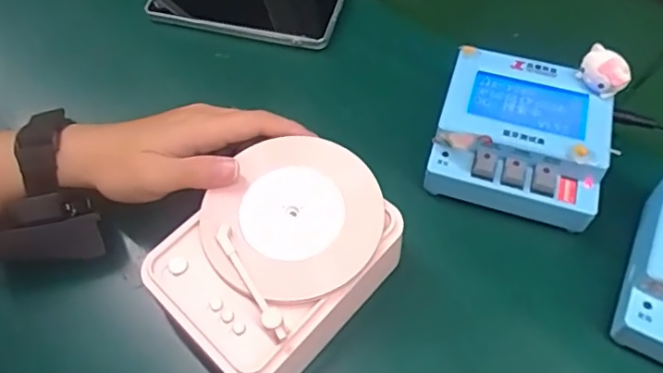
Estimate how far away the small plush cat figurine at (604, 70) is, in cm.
35.5
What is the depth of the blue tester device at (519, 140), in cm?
36.6
